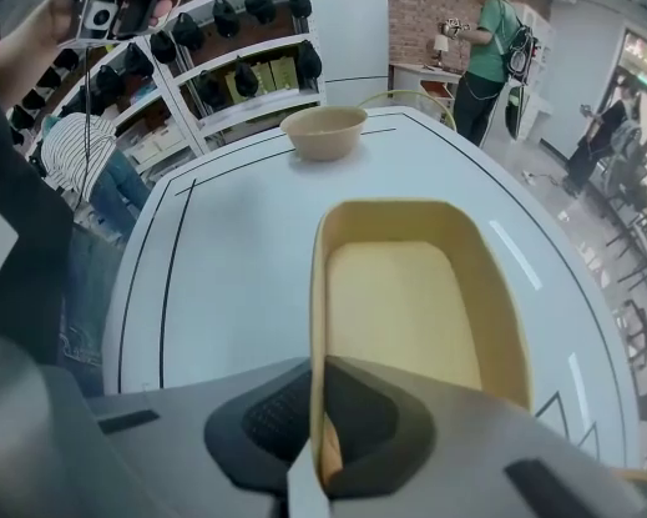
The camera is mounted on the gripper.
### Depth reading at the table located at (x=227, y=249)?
186 mm

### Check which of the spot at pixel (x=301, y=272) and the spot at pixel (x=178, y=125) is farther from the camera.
The spot at pixel (x=178, y=125)

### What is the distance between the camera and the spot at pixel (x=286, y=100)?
1098 mm

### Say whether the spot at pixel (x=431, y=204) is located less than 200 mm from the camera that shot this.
Yep

